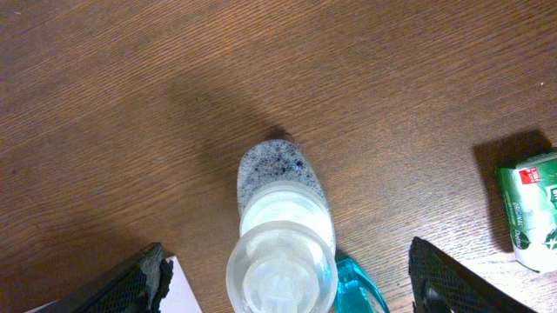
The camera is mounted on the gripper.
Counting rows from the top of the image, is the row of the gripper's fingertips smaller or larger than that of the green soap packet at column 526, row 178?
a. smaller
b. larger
b.
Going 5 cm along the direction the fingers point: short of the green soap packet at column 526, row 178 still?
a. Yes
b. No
a.
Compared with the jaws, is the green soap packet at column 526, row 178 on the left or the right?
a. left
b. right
b.
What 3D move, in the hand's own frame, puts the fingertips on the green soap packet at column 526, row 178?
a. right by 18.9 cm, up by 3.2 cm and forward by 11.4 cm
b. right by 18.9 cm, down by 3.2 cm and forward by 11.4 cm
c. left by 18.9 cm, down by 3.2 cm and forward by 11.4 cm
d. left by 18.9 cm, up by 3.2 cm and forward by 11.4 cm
b.
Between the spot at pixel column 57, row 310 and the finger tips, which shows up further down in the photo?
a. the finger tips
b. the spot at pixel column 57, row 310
b.
